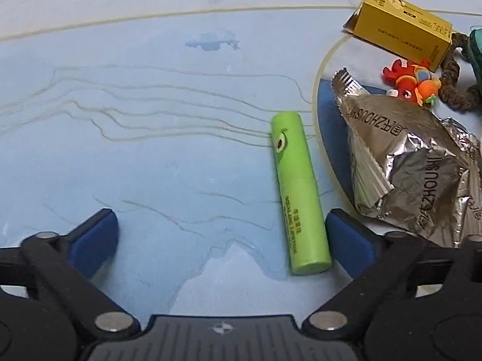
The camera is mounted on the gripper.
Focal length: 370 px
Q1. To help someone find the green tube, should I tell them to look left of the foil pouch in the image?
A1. yes

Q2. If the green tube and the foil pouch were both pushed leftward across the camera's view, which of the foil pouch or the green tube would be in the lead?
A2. the green tube

